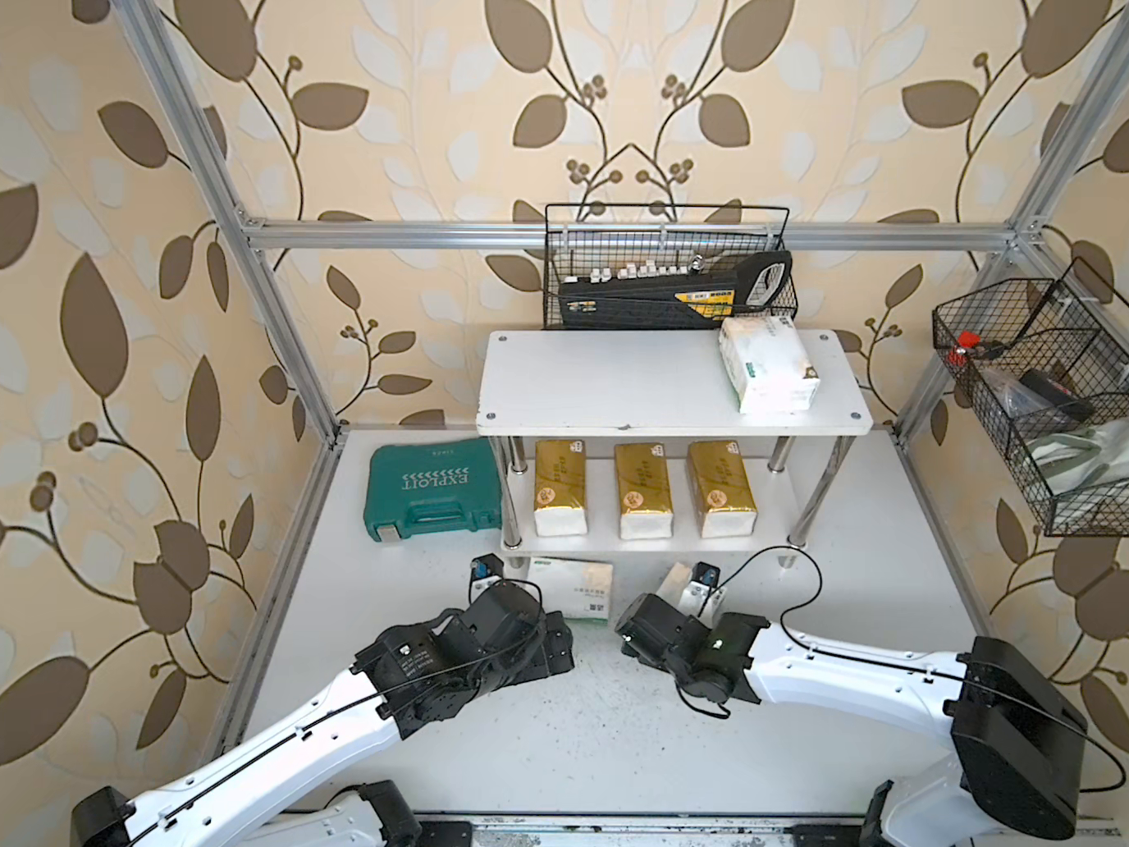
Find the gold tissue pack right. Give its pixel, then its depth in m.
(725, 503), 0.933 m
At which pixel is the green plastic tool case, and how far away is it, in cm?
(436, 486), 107.0 cm
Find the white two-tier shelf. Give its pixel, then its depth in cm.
(606, 390), 79.6 cm
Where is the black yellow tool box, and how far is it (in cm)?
(692, 292), 82.7 cm
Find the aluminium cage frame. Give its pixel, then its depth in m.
(270, 246), 0.966 m
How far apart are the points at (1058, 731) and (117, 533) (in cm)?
95.7
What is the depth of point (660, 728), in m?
0.860
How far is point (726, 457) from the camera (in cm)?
101.2
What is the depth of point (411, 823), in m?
0.670
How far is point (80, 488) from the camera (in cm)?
66.5
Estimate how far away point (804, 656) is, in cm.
54.7
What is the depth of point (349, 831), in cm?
60.8
